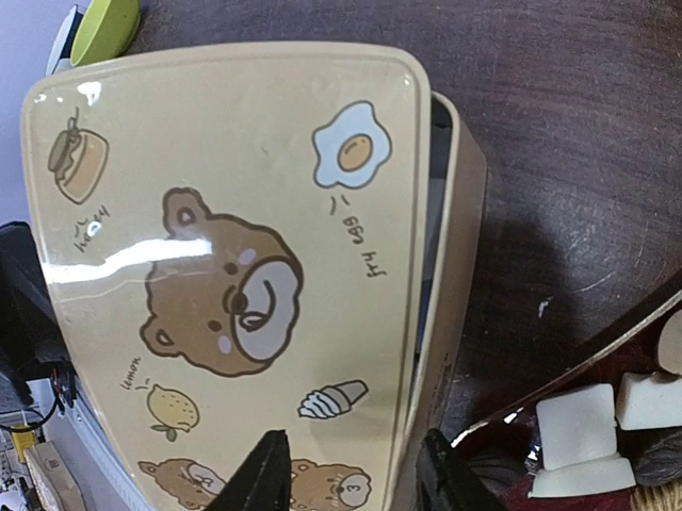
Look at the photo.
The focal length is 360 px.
For alignment with the gripper, which side of the frame should the white chocolate cube seen at (x=577, y=419) be shifted toward?
Options: left | right
left
To reach the white chocolate cube seen at (x=577, y=419), which way would the lime-green round bowl seen at (x=110, y=23) need to slide across the image, right or left?
Options: left | right
right
Does going left move the gripper away from the bear-picture lid?
Options: Yes | No
No
Considering only the image's vertical axis, to reach the lime-green round bowl seen at (x=110, y=23), which way does the white chocolate cube seen at (x=577, y=419) need to move?
Options: down | up
up
